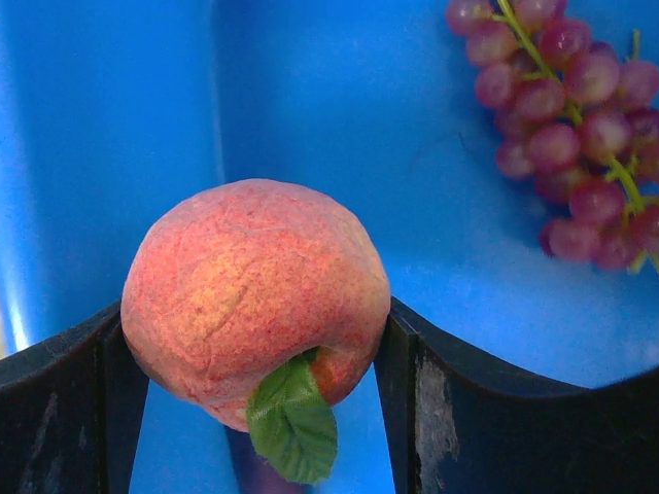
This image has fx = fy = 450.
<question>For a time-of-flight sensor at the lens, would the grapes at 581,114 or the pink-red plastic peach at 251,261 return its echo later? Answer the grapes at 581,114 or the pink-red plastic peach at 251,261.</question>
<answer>The grapes</answer>
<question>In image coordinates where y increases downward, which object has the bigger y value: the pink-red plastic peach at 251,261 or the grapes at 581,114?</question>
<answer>The pink-red plastic peach</answer>
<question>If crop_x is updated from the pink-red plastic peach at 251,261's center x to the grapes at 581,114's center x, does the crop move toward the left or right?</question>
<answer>Right</answer>
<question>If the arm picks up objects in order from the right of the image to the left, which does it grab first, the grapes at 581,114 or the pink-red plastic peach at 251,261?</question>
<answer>The grapes</answer>
